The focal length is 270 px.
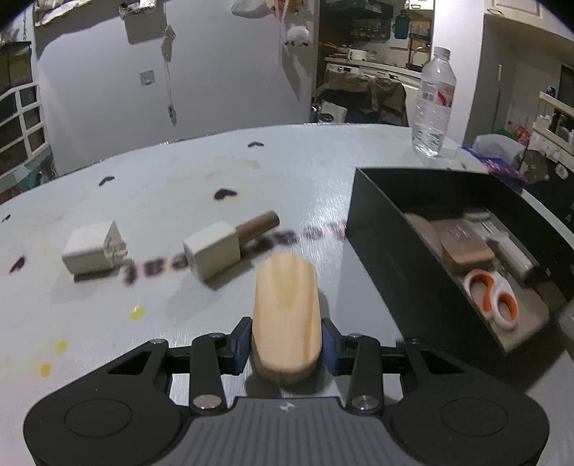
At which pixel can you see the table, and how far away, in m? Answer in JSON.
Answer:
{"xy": [305, 172], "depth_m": 0.339}

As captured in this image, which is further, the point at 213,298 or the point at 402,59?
the point at 402,59

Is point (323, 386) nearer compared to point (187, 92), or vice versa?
point (323, 386)

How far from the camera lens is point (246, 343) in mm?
118

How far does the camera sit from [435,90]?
347 millimetres

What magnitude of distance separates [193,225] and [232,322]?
12.2 cm

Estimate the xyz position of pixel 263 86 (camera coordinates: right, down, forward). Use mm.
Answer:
(-90, -680, 881)

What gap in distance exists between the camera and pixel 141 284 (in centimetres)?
19.5

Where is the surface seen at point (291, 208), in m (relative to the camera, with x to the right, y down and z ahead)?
(0.005, -0.055, 0.275)

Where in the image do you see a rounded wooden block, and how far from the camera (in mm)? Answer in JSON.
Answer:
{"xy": [286, 312], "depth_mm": 141}

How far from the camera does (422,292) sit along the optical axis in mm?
141

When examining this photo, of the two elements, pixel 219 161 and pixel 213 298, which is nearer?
pixel 213 298

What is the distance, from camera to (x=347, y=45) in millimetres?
2337

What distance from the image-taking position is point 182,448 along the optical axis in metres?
0.043

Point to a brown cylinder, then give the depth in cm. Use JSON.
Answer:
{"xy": [259, 227], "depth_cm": 21.6}

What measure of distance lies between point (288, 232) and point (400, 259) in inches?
4.48

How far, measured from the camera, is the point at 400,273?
0.531 feet

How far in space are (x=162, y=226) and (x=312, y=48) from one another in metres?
0.994

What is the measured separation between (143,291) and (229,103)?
3.105 feet

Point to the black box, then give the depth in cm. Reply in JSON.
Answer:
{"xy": [409, 272], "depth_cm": 15.2}

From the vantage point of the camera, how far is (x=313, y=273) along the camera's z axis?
0.540 ft
